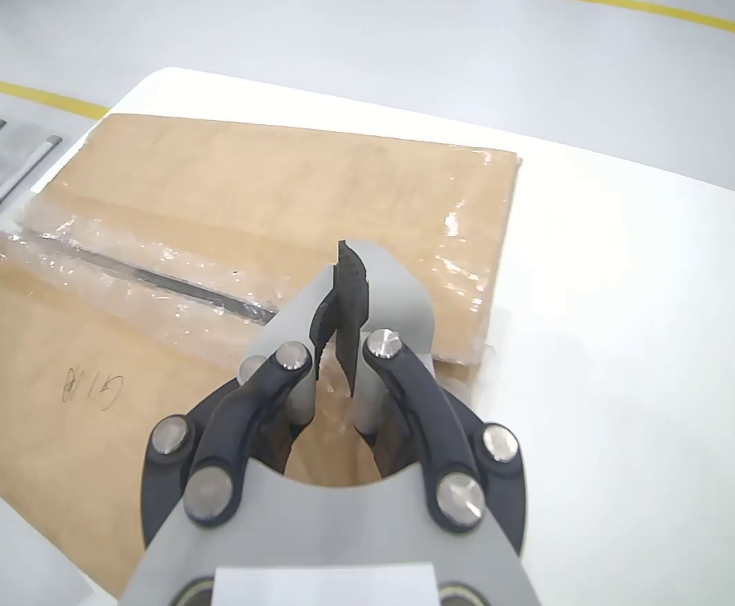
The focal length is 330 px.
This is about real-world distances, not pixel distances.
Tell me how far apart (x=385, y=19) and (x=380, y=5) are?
0.157 meters

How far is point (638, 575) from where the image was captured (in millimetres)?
232

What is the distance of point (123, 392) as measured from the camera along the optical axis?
0.148 m

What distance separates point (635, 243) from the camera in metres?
0.314

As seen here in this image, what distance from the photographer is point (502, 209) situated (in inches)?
6.24

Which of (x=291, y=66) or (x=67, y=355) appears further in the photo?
(x=291, y=66)

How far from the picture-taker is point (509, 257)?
1.071ft

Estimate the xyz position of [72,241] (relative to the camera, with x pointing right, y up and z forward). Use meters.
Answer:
(-0.185, 0.037, 0.188)

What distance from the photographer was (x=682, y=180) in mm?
330

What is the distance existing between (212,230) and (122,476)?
0.394 feet

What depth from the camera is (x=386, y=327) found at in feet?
0.324

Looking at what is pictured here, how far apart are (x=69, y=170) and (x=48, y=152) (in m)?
2.012

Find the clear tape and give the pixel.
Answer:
(119, 267)

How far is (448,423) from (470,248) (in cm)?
9.7

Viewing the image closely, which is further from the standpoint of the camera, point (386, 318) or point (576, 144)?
point (576, 144)

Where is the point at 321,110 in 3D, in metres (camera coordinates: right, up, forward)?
(-0.066, 0.268, 0.439)

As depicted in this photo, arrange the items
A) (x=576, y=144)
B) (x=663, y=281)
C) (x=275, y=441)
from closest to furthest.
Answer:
1. (x=275, y=441)
2. (x=663, y=281)
3. (x=576, y=144)

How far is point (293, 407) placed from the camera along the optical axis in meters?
0.087
